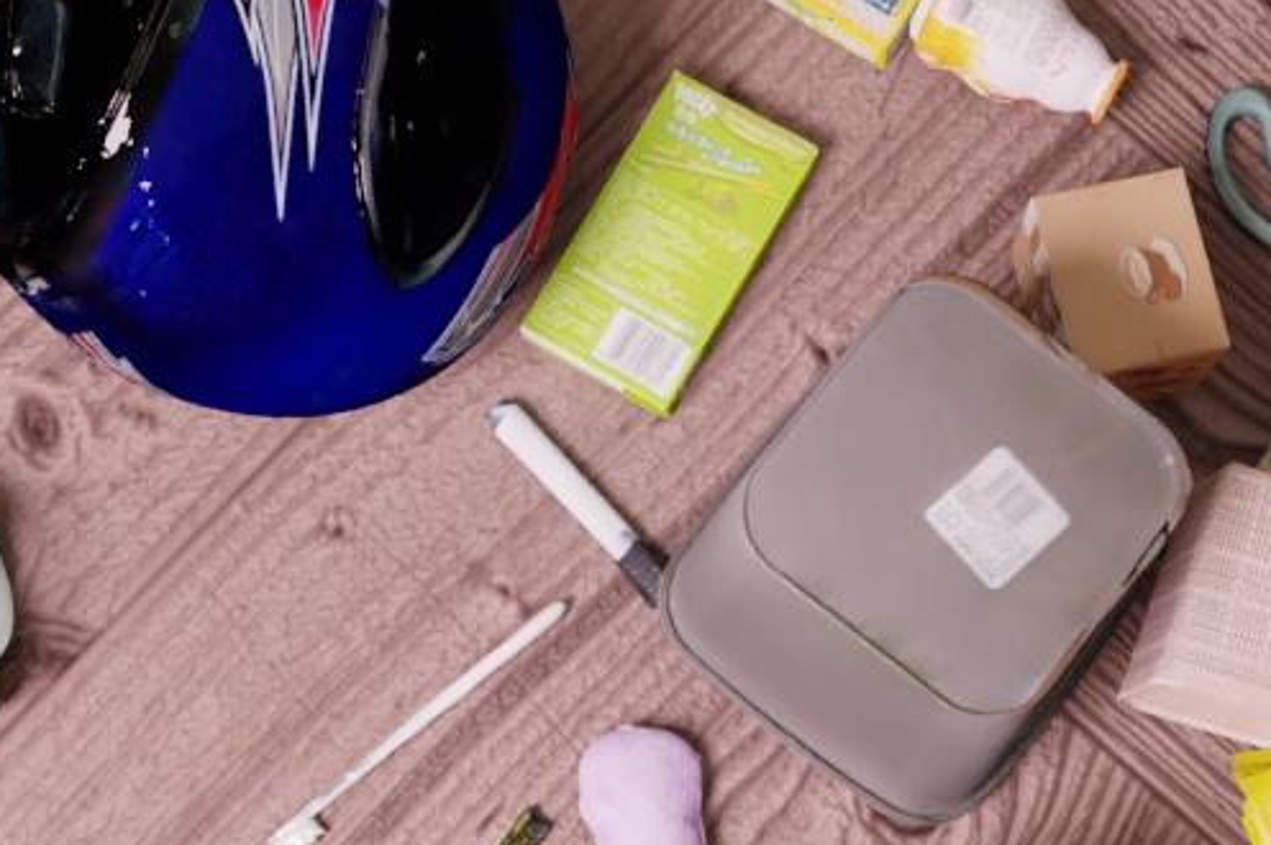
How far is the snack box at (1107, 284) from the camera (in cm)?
115.3
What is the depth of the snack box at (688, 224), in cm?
117.7
